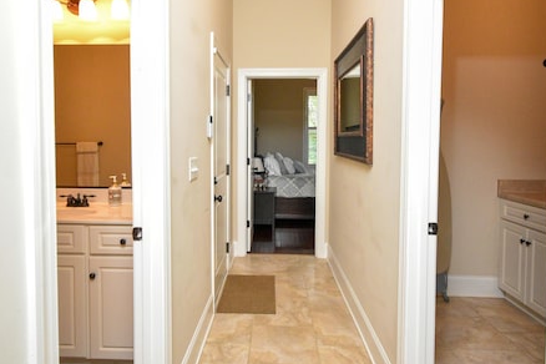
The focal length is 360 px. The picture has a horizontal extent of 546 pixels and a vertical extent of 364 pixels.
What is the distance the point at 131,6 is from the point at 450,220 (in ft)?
9.07

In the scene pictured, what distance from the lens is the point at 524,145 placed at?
10.1 ft

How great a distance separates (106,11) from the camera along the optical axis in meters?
2.34

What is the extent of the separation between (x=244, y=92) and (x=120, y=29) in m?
1.81

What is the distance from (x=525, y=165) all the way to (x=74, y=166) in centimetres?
354

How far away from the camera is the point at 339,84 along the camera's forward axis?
3253 mm

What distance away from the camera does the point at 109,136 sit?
7.79 feet

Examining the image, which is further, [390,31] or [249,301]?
[249,301]

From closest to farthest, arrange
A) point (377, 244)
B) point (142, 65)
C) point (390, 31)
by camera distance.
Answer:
point (142, 65) < point (390, 31) < point (377, 244)

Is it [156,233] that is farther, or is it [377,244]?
[377,244]

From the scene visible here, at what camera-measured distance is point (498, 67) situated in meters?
3.00

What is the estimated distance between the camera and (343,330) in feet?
8.67

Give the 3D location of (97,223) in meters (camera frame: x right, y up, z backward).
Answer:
(-0.98, -0.23, -1.95)

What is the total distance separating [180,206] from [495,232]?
2716 millimetres

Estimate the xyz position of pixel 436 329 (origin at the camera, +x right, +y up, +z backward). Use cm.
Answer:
(114, -102, -267)

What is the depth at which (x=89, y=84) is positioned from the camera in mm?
2319

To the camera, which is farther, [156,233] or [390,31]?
[390,31]

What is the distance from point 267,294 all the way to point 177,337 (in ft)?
4.86

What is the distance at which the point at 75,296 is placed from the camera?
2006 mm

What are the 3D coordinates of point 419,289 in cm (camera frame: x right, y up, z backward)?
(63, -46, -164)

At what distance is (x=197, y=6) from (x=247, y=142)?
6.99ft

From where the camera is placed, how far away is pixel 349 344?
2475mm

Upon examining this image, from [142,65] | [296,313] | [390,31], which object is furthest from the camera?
[296,313]
